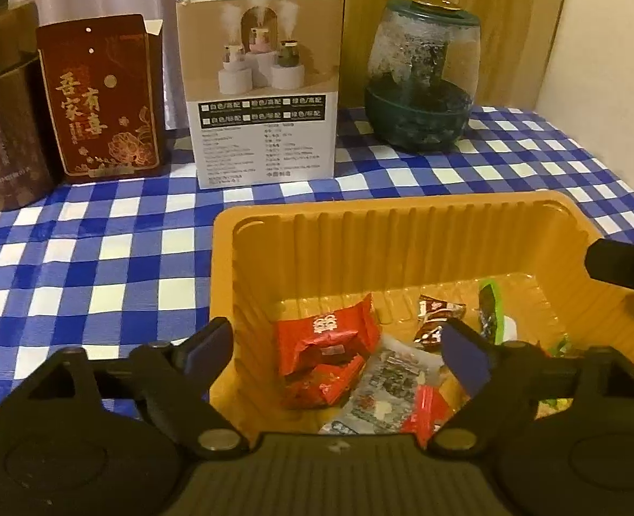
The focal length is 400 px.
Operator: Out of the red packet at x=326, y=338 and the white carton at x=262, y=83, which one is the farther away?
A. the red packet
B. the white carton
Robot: B
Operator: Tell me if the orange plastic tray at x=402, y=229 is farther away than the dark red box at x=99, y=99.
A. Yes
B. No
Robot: B
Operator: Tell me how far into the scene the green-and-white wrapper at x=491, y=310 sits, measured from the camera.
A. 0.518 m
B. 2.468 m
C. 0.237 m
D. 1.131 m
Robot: C
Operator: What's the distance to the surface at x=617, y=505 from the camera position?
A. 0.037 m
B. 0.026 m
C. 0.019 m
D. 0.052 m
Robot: A
